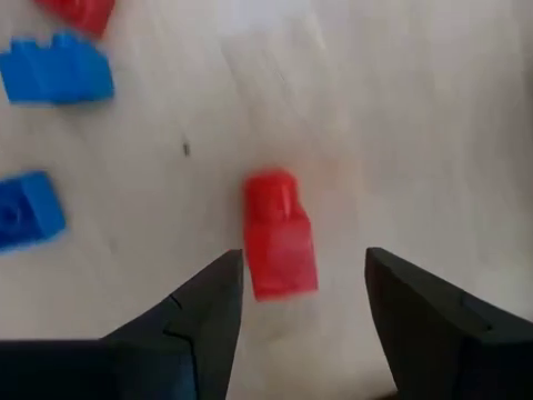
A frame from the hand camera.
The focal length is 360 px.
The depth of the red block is 0.163m.
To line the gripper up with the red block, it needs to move 0.005m left.
